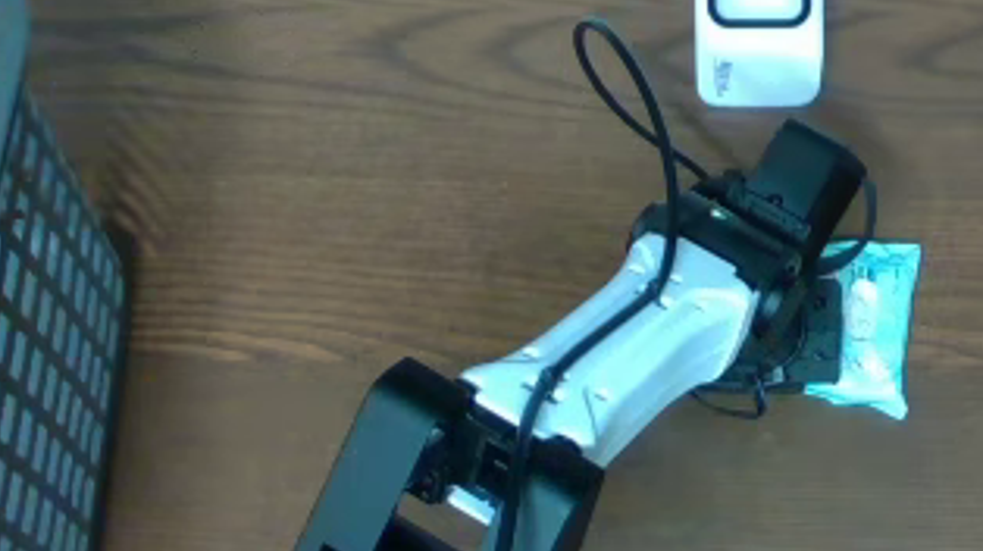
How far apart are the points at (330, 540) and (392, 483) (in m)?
0.034
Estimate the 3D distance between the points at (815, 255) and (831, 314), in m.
0.087
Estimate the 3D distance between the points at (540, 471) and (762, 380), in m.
0.364
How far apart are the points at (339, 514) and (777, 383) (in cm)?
38.0
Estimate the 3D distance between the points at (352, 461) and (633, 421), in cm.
12.9
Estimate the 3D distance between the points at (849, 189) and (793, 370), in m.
0.129
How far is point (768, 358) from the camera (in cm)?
81.5
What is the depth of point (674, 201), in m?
0.697
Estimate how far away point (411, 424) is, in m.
0.521
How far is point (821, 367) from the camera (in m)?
0.857
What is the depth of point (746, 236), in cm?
69.2
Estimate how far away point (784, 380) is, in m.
0.861
